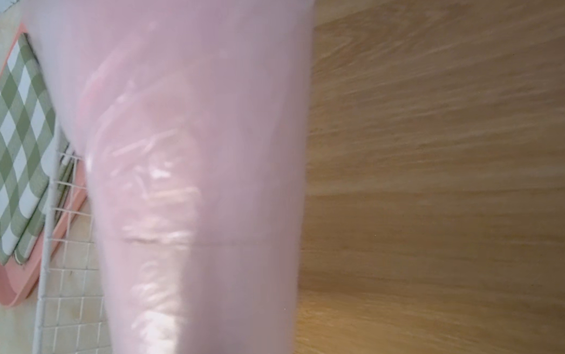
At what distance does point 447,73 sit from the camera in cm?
15.9

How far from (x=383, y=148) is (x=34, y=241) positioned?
0.996 ft

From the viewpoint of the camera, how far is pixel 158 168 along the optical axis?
51 millimetres

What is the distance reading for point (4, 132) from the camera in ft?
1.094

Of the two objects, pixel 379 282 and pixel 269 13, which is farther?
pixel 379 282

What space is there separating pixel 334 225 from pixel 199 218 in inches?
4.68

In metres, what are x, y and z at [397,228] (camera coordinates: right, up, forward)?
(0.043, -0.020, 0.153)

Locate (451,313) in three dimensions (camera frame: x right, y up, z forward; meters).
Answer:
(0.059, -0.046, 0.139)

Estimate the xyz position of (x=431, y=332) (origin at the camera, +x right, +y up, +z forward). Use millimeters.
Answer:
(53, -54, 140)

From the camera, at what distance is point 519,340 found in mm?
129

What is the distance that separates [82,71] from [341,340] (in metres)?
0.139

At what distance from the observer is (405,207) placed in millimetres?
154

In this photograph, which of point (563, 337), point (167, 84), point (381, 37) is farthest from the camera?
point (381, 37)

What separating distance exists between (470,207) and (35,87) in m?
0.343

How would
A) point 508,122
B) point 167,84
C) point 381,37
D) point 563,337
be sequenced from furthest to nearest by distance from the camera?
point 381,37 > point 508,122 > point 563,337 > point 167,84

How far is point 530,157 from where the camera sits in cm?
14.1

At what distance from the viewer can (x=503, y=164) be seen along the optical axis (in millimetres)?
144

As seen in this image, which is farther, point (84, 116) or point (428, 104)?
point (428, 104)

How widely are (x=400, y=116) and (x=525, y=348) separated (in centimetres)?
8.7

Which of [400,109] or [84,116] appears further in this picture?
[400,109]

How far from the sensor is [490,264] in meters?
0.138

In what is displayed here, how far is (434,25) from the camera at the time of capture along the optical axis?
6.52 inches

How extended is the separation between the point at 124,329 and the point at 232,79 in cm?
4.1
